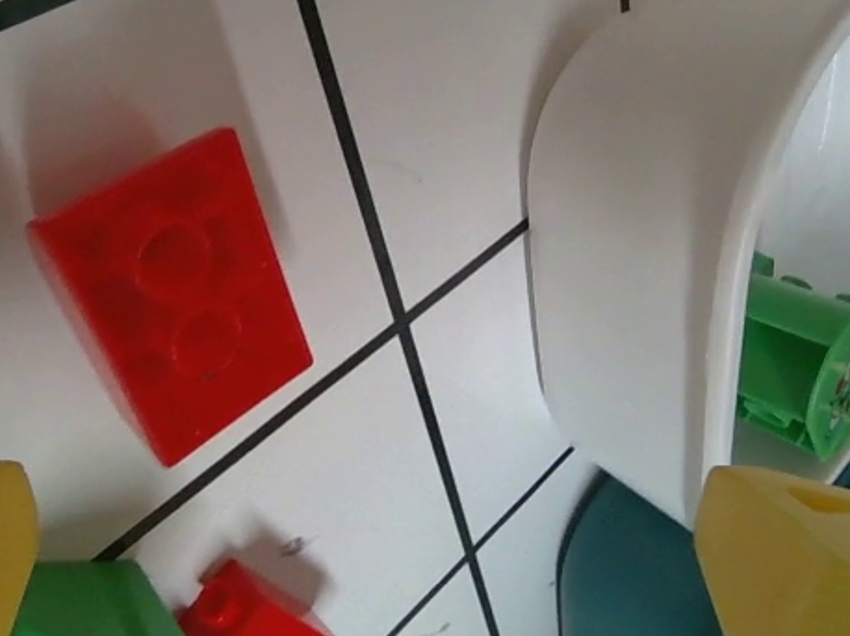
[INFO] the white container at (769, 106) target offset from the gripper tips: 0.075 meters right; 0.033 meters up; 0.063 meters forward.
